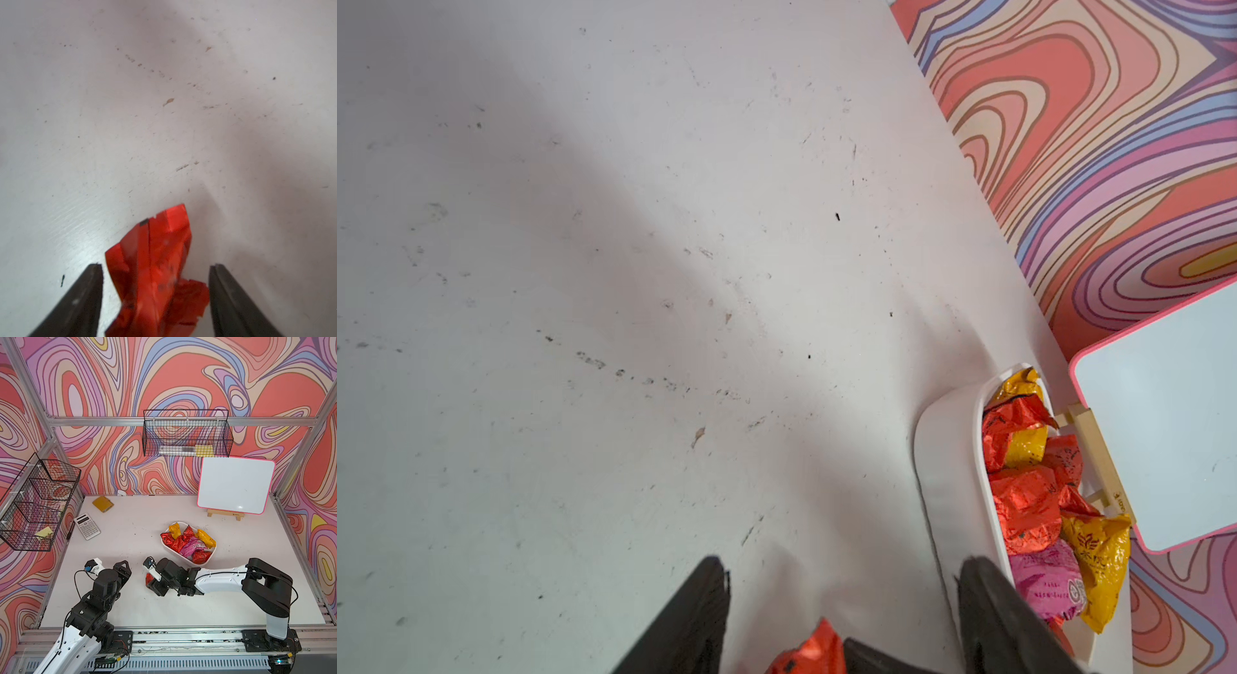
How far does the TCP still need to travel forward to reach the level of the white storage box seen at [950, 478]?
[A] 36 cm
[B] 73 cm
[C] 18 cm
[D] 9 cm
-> C
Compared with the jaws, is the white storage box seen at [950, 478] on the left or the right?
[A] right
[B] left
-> A
